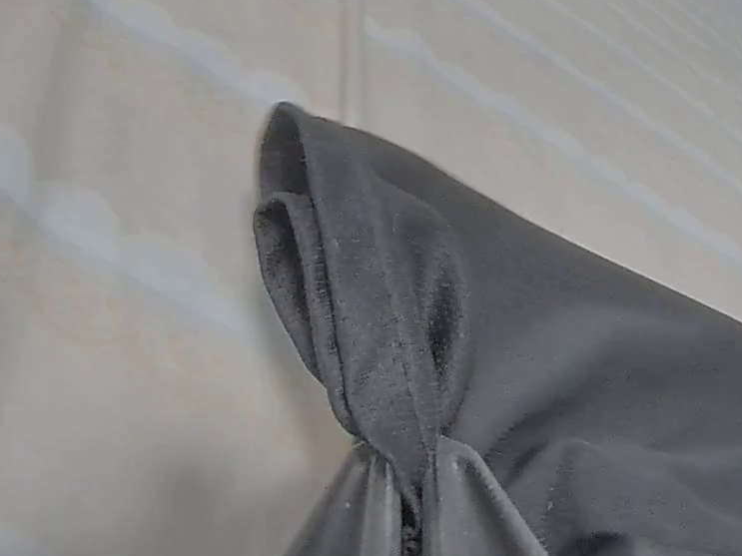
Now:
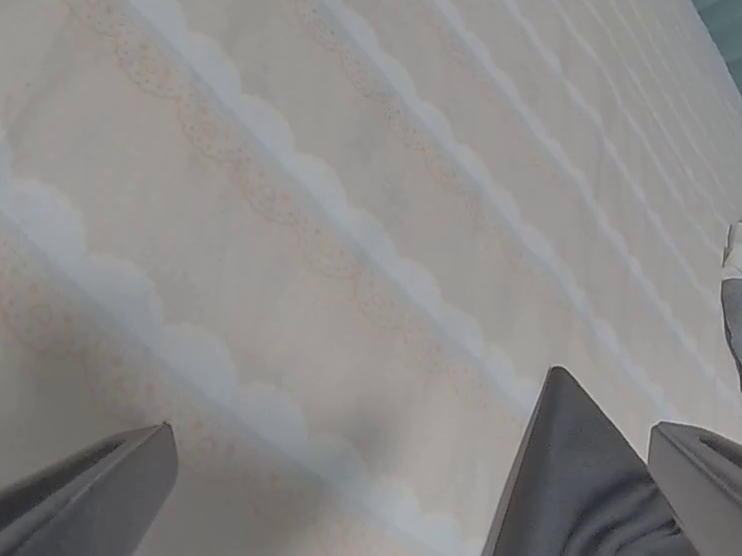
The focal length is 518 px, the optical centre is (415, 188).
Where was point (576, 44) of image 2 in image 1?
[707, 82]
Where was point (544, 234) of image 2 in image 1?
out of view
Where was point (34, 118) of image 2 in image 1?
hidden
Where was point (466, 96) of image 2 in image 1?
[691, 186]
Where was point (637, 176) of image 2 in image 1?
out of view
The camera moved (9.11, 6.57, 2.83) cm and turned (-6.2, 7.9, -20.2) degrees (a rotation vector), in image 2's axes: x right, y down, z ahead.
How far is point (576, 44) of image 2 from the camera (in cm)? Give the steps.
Same point in image 1: (707, 82)
Lens distortion: too large to triangulate
Depth by eye ≈ 41.5 cm
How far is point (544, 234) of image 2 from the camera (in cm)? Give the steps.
Same point in image 1: out of view, so can't triangulate
Depth by eye ≈ 28.6 cm
